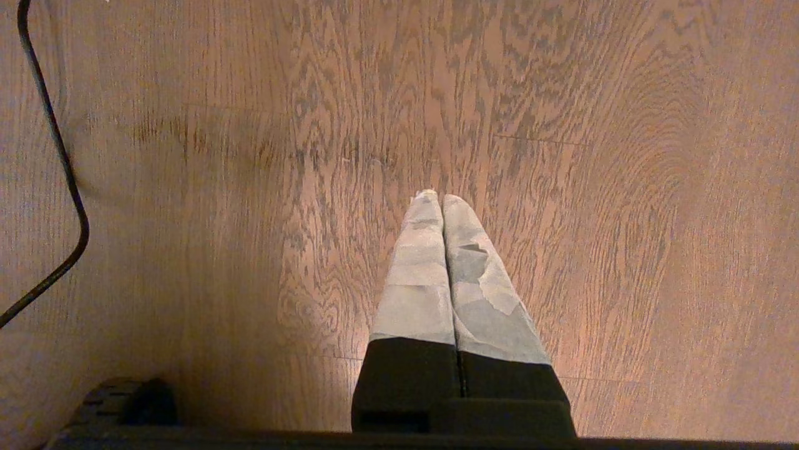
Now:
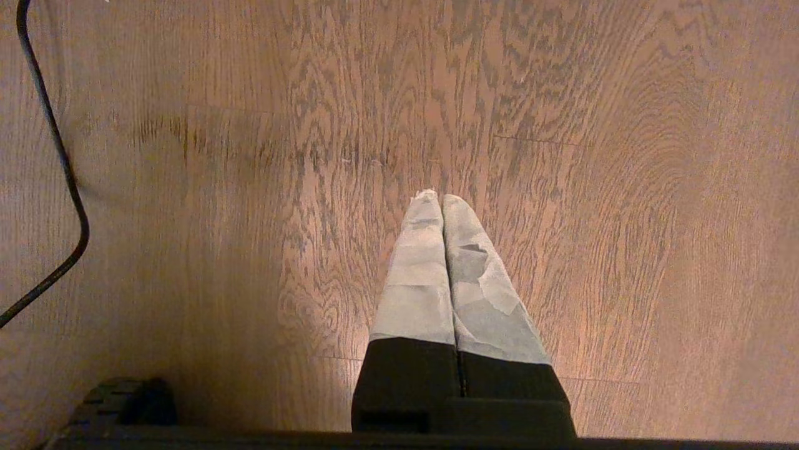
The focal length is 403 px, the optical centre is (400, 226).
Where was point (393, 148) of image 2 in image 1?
[393, 147]
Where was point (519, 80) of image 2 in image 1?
[519, 79]
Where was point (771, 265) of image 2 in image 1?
[771, 265]
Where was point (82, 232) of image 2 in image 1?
[82, 231]
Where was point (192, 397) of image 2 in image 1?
[192, 397]
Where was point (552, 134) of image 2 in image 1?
[552, 133]
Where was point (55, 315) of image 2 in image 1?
[55, 314]
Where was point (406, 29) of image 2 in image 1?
[405, 29]
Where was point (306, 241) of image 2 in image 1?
[306, 240]
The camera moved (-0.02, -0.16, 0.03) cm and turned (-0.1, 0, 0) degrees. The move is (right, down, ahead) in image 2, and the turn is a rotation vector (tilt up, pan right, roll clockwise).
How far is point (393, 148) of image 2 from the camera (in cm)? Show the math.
Match in image 1: (393, 147)
Lens distortion: small
Without the rotation = (393, 147) rotated by (0.1, 0, 0) degrees = (393, 146)
Parallax in y = 146 - 148 = -2 px, too small to triangulate
Estimated depth ≈ 49.8 cm
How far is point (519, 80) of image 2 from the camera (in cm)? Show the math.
Match in image 1: (519, 79)
Lens distortion: small
Without the rotation = (519, 79) rotated by (0.1, 0, 0) degrees = (519, 78)
Parallax in y = 78 - 80 = -2 px, too small to triangulate
Estimated depth ≈ 48.5 cm
